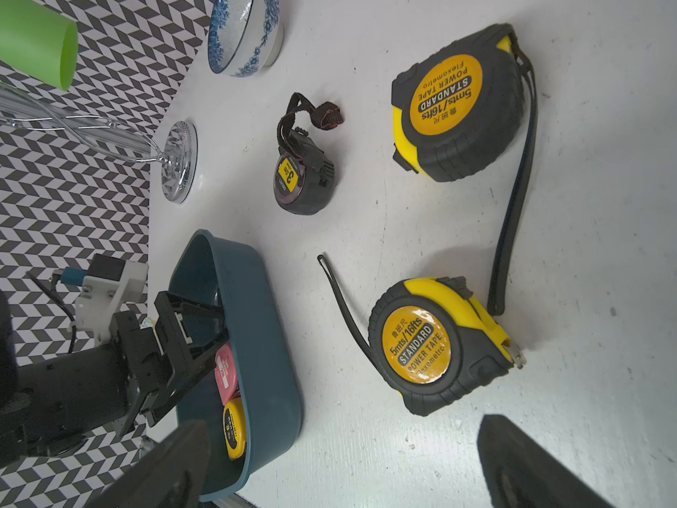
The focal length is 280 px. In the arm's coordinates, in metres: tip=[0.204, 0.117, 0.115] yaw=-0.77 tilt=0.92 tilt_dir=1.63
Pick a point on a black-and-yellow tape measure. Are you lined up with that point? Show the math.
Black-and-yellow tape measure: at (425, 347)
Going straight down, the gripper lands at: (432, 382)
Offset right in the picture ≈ -0.002 m
Offset up in the picture ≈ 0.016 m
Picture right, in the arm's axes = (cos(yaw), sin(yaw)) = (cos(-0.77), sin(-0.77)) = (0.718, -0.696)
Picture up, in the arm's axes = (-sin(yaw), cos(yaw)) = (0.696, 0.718)
Move = offset right × picture right + offset up × picture up = -0.002 × (0.718, -0.696) + 0.016 × (0.696, 0.718) = (0.010, 0.013) m
Target = tip + move = (0.204, 0.117) + (0.010, 0.013) = (0.214, 0.130) m
Distance to move = √(0.010² + 0.013²) = 0.016 m
Lined up (within 0.02 m)? 0.016 < 0.02, so yes
